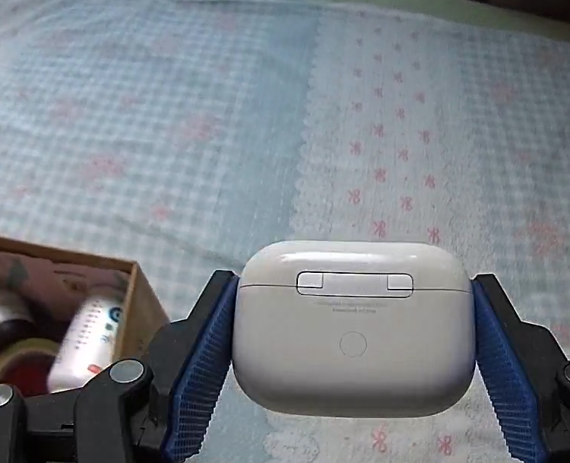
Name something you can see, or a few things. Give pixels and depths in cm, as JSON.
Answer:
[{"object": "smooth white plastic earbud case", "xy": [353, 334], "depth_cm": 9.9}]

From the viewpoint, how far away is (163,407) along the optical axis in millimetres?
76

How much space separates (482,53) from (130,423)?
601 millimetres

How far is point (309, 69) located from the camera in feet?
1.715

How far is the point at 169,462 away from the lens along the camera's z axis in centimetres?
7.0

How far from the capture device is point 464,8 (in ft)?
1.989

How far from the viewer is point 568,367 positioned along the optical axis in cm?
7.1

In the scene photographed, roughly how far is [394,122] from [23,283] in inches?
15.27

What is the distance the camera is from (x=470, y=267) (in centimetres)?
37.8

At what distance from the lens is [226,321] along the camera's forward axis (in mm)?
107

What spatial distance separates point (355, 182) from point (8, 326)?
0.327 metres

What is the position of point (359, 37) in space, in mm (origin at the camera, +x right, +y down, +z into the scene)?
(92, -247, 556)

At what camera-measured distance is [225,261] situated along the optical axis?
38.8 centimetres

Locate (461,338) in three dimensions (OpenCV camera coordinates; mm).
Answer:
(38, 25, 97)

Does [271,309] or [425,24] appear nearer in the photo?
[271,309]

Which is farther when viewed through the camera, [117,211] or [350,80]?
[350,80]

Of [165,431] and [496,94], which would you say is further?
[496,94]

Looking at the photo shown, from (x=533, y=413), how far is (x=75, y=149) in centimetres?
48.8
